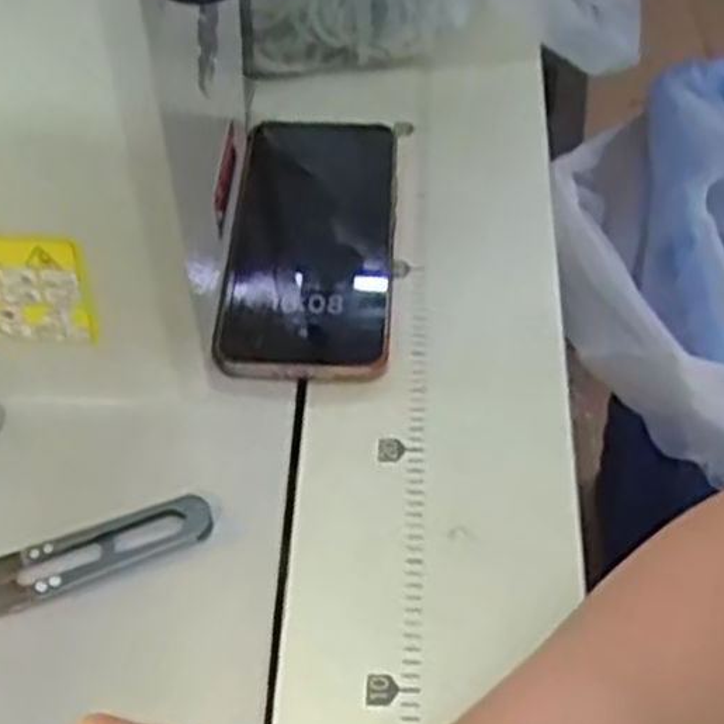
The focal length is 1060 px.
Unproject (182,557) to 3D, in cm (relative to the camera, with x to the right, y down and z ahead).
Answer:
(-6.8, 7.4, 41.0)

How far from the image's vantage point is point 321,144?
23.18 inches

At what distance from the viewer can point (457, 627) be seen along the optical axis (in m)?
0.399

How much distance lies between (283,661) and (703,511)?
15.9cm

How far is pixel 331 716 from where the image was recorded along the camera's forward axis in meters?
0.382

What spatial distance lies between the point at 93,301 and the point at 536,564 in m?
0.197

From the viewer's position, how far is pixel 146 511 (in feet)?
1.376

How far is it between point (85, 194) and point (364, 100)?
9.46 inches

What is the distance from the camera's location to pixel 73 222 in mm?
365

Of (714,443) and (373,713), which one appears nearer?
(373,713)

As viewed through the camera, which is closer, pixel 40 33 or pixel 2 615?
pixel 40 33

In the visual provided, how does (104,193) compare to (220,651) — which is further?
(220,651)

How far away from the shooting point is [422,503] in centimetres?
42.6

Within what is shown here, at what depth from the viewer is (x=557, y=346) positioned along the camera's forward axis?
17.93 inches

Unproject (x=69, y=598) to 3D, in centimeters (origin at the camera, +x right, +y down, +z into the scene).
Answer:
(-10.8, 8.7, 40.0)

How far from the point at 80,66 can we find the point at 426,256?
0.223 m

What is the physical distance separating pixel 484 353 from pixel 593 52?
238 millimetres

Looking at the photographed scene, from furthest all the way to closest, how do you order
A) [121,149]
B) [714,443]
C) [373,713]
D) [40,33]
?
[714,443] > [373,713] > [121,149] > [40,33]

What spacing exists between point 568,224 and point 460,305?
19.0cm

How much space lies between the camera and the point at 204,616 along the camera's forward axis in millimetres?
398

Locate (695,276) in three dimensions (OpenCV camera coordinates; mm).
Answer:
(221, -57, 695)

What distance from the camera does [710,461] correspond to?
1.961ft

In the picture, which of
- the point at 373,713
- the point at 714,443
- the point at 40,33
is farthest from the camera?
the point at 714,443
